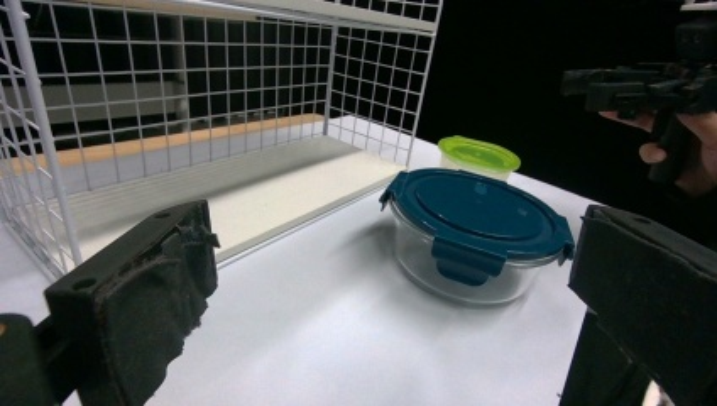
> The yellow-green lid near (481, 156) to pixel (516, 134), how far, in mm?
443
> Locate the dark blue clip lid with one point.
(477, 229)
